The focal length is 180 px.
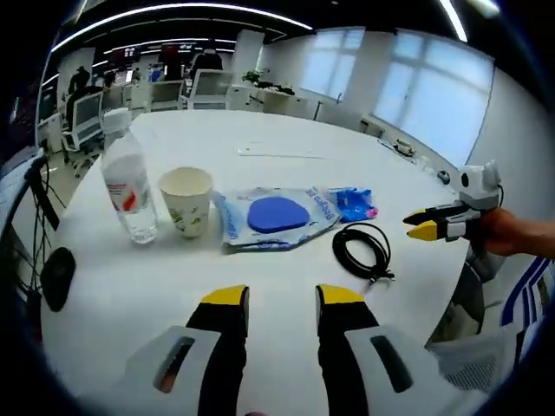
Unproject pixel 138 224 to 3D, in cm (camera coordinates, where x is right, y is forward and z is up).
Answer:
(-18.4, 17.9, -2.3)

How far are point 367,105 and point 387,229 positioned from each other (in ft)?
9.481

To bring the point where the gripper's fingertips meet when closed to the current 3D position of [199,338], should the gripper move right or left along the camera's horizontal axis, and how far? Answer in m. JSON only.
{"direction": "left", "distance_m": 0.030}

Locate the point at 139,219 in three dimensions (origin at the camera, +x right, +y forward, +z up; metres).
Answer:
(-0.178, 0.176, -0.016)

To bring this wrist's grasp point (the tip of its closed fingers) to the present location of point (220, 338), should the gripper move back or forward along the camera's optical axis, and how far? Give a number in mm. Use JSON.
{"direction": "back", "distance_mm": 69}

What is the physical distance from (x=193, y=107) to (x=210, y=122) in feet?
4.306

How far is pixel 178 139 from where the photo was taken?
47.1 centimetres

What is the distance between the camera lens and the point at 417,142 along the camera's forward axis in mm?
1878

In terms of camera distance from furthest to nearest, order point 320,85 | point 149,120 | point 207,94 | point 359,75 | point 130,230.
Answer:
point 320,85 → point 359,75 → point 207,94 → point 149,120 → point 130,230

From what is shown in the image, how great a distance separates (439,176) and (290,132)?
1.403 m

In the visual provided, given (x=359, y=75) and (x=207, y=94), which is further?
(x=359, y=75)

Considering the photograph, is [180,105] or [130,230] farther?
[180,105]

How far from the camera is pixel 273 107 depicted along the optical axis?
3.190m

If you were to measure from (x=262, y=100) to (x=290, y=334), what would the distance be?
3991 millimetres

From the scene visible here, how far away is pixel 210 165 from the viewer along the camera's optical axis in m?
0.396

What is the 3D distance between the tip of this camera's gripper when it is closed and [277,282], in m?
0.105

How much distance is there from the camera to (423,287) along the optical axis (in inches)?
9.82

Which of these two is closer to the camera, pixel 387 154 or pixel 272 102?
pixel 387 154

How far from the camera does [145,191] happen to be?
6.77 inches

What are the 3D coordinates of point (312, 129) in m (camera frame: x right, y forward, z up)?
(0.160, 0.915, 0.414)

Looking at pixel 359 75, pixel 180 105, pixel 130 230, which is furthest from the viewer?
pixel 359 75

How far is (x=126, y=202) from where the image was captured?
0.150m

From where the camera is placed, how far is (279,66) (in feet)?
13.494

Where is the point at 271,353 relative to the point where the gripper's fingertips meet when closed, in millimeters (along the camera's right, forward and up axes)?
(-9, 22, -102)

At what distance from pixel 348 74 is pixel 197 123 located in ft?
10.631

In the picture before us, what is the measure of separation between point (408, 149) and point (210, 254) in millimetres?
1788

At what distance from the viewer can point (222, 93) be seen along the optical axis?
162.2 cm
